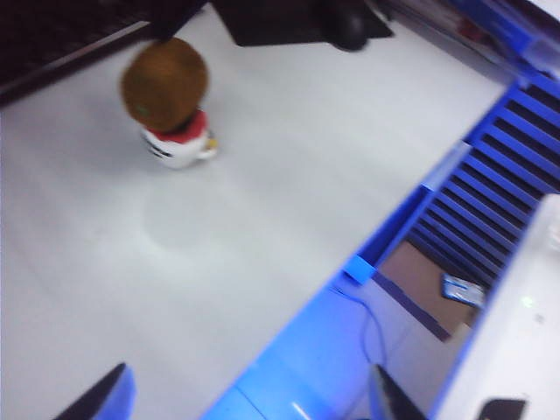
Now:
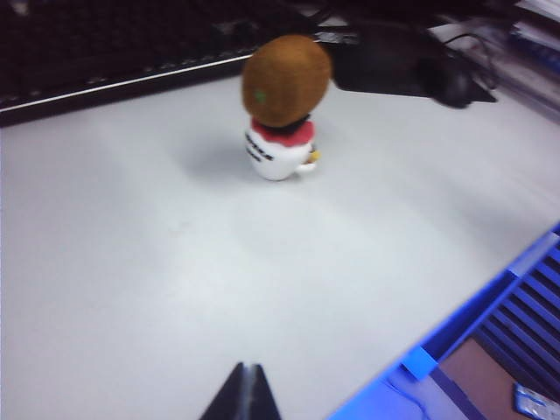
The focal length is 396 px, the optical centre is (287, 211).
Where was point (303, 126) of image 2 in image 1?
[194, 118]
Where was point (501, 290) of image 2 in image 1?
[417, 204]
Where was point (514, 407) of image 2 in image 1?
[442, 293]
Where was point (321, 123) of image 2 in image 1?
[221, 93]
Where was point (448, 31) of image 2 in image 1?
out of view
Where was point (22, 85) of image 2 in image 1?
out of view
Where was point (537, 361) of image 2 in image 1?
[460, 252]
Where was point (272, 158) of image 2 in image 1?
[169, 155]
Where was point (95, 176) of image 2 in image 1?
[2, 197]
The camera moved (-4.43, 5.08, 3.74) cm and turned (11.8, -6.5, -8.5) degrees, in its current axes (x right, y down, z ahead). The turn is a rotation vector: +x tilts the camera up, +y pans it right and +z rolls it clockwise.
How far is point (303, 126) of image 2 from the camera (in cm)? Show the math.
Match in image 1: (194, 118)
Lens distortion: small
With the camera's turn undone = (194, 118) rotated by (-11.8, 6.5, 8.5) degrees = (250, 193)
Parallax in y = 193 - 126 = 67 px
Pixels from centre = 193 - 211 = -18 px
Depth = (focal length * move down - pixels from centre * move ahead) / parallax = (396 * 5.08 - (-18) * 3.74) / 67 = (2011.68 - (-67.32)) / 67 = 2079 / 67 = 31.0 cm
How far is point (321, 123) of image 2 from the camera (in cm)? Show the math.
Match in image 1: (221, 93)
Lens distortion: small
With the camera's turn undone = (221, 93) rotated by (-11.8, 6.5, 8.5) degrees = (280, 174)
Parallax in y = 174 - 123 = 51 px
Pixels from centre = 174 - 211 = -37 px
Depth = (focal length * move down - pixels from centre * move ahead) / parallax = (396 * 5.08 - (-37) * 3.74) / 51 = (2011.68 - (-138.38)) / 51 = 2150.06 / 51 = 42.2 cm
